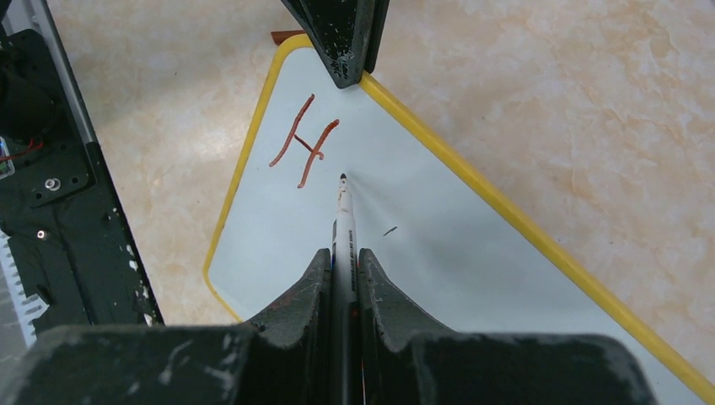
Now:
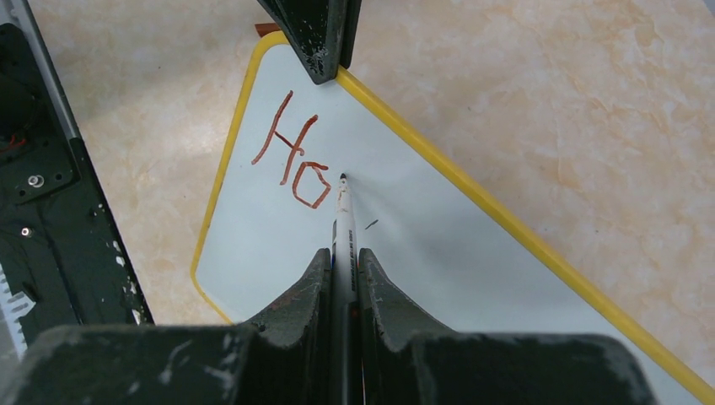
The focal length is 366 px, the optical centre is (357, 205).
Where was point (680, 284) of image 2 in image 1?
[697, 298]
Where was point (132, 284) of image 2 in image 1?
[145, 288]
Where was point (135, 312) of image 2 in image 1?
[147, 316]
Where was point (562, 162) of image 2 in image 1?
[576, 172]
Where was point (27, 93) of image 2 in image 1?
[46, 97]
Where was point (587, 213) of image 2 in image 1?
[601, 224]
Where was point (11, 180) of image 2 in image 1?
[28, 183]
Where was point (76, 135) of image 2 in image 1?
[92, 139]
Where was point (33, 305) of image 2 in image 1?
[46, 307]
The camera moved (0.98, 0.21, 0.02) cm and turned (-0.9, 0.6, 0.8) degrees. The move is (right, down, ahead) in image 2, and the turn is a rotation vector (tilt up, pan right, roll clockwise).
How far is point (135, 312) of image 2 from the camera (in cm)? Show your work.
Same point in image 1: (147, 316)
Lens distortion: small
With the camera's turn undone = (147, 316) rotated by (0.9, -0.6, -0.8) degrees = (144, 313)
Parallax in x = 144 - 135 = 9 px, too small to triangulate
Estimated depth ≈ 37.2 cm
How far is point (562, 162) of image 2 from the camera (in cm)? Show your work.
Same point in image 1: (576, 172)
Lens distortion: small
With the camera's turn undone = (576, 172) rotated by (0.9, -0.6, -0.8) degrees = (571, 163)
Parallax in x = 571 - 562 = 9 px, too small to triangulate
Estimated depth ≈ 39.1 cm
